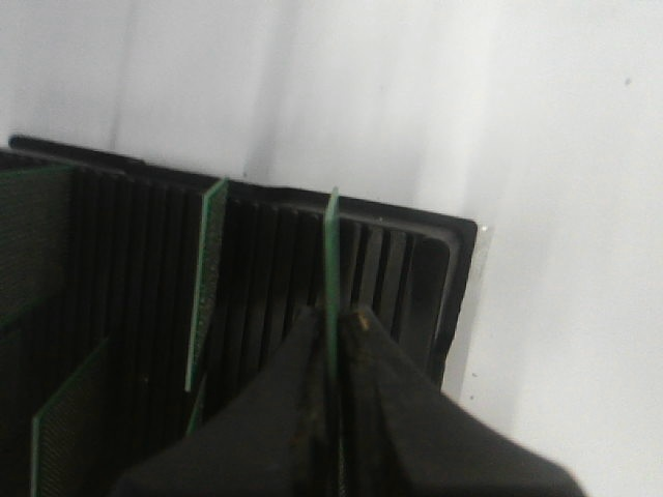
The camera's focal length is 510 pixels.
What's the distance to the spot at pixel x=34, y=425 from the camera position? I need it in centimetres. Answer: 18.4
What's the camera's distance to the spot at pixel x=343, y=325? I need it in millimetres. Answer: 113
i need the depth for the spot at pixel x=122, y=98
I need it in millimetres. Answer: 284
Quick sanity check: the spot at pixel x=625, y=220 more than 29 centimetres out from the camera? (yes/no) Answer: no
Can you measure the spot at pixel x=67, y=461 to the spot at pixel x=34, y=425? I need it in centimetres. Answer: 4.3
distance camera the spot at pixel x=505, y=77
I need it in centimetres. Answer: 22.0
